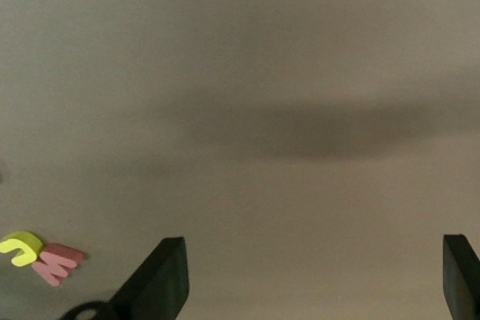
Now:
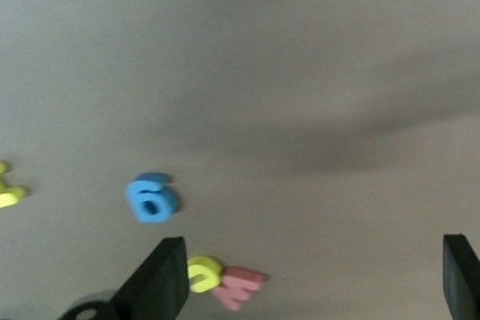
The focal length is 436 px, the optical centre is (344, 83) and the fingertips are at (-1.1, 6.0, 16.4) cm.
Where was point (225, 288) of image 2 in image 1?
[43, 263]
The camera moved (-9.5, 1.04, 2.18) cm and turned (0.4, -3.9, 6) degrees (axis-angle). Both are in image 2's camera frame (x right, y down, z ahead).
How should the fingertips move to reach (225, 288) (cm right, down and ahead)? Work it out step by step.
Match in image 1: (43, 263)
Lens distortion: small
Corrected for the turn = (43, 263) rotated by (-0.4, 3.9, -6) degrees = (103, 287)
Disparity in x = 103 - 225 = -122 px
Pixels from centre = 103 - 344 = -241 px
Depth = (focal length · move right - pixels from centre · move ahead) / disparity = (436 · (-9.5) - (-241) · 2.18) / (-122) = (-4142 - (-525.38)) / (-122) = -3616.62 / (-122) = 29.6 cm
Right of the camera ≈ -8.2 cm
Down from the camera ≈ 14.1 cm
From the fingertips = (right, down, depth) - fingertips = (-8.2, 14.1, 29.6) - (-1.1, 6.0, 16.4) = (-7.1, 8.1, 13.2) cm
Would the fingertips close on that exact spot? no
